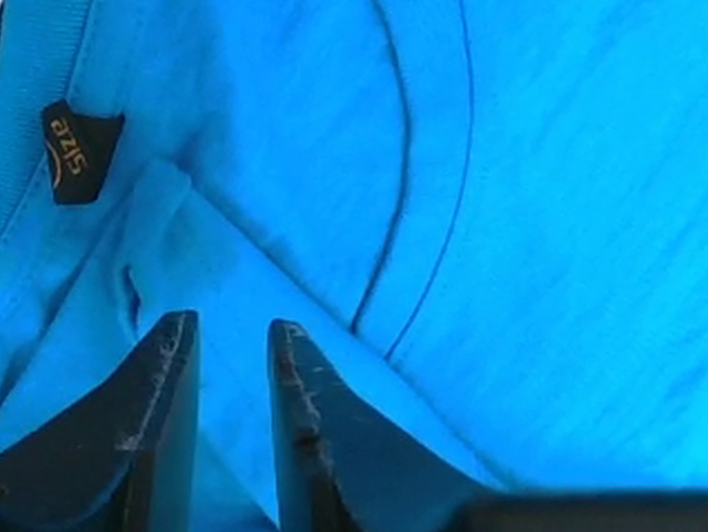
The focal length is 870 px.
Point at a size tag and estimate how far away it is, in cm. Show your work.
Pixel: (76, 148)
Edges: (60, 204), (84, 116)
Size in pixels = √((84 - 60)² + (204 - 116)²) = 91 px
True size ≈ 1.6 cm
Distance = focal length × true size / size in pixels = 870 × 1.6 / 91 = 15.3 cm
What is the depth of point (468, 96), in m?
0.181
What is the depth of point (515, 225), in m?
0.207
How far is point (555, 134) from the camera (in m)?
0.197
